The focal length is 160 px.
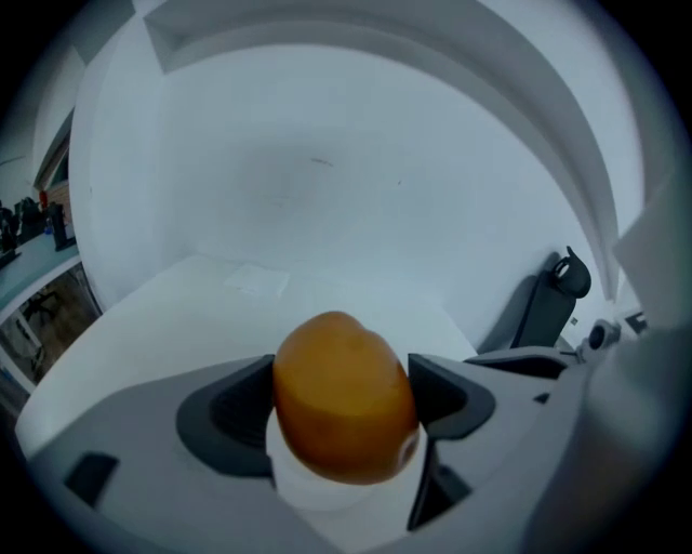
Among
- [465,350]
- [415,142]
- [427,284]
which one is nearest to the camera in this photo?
[415,142]

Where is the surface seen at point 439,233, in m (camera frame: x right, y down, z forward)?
(0.241, -0.113, 0.380)

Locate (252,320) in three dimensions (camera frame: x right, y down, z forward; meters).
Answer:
(-0.169, 0.080, 0.266)

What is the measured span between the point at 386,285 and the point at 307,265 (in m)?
0.22

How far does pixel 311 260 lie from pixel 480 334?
0.78 meters

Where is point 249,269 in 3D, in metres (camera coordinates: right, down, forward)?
(-0.249, -0.018, 0.384)

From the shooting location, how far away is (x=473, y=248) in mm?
400

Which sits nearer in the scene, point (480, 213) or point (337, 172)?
point (337, 172)

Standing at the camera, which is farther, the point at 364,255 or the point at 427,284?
the point at 427,284

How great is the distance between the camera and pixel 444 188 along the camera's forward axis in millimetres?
328

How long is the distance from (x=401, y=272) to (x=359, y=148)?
316 mm

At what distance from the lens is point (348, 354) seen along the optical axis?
7.5 cm

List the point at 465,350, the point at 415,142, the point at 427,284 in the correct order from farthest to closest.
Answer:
1. the point at 427,284
2. the point at 465,350
3. the point at 415,142

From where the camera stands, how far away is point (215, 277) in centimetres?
32.7

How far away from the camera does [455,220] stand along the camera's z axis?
364 mm

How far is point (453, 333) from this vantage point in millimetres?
364

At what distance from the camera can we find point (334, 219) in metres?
0.36

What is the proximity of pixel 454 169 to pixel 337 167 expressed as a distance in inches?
10.92

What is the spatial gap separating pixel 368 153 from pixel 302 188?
0.16 metres

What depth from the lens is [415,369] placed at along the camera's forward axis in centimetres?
8.4

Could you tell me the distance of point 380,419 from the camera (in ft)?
0.20

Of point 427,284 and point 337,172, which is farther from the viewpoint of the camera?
point 427,284

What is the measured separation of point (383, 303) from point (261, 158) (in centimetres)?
45.4
